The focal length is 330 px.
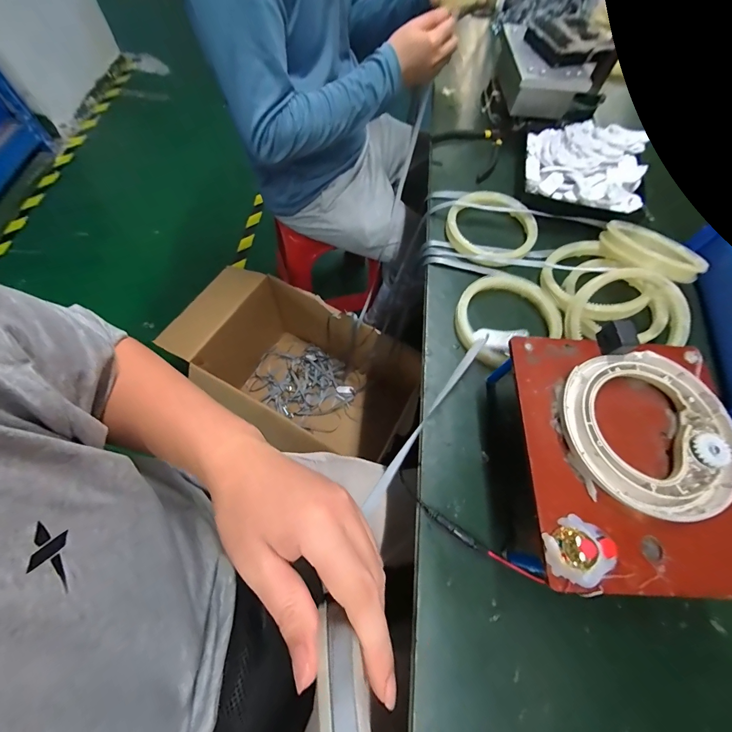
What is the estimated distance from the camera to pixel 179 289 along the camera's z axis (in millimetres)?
1650

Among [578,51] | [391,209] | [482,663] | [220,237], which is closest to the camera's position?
[482,663]

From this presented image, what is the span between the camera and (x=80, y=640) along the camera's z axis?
0.597 ft

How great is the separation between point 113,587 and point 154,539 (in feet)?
0.15

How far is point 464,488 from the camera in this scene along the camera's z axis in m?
0.33

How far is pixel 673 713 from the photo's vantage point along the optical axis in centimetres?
26.7

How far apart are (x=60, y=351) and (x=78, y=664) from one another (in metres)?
0.18

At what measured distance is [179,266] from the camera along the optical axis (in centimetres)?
160.7

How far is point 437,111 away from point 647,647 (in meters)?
0.83

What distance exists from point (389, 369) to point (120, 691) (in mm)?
931

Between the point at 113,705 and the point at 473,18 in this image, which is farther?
the point at 473,18

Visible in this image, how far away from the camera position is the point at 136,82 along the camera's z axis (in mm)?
1738

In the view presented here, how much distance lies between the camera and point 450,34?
0.53 meters

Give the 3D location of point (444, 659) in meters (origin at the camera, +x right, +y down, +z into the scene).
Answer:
(0.066, 0.247, 0.275)

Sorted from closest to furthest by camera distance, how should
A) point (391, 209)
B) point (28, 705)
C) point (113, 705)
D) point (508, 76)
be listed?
point (28, 705) < point (113, 705) < point (508, 76) < point (391, 209)

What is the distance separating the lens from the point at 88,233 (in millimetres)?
1351

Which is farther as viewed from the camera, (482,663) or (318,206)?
(318,206)

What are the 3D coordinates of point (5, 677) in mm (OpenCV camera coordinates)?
(-161, 139, 146)

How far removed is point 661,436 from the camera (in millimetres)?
271

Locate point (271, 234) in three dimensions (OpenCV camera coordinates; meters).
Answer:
(-0.381, -0.530, 1.322)

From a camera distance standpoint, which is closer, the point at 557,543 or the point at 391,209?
the point at 557,543

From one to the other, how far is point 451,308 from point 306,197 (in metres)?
0.51

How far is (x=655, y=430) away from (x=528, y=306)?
21.1 centimetres
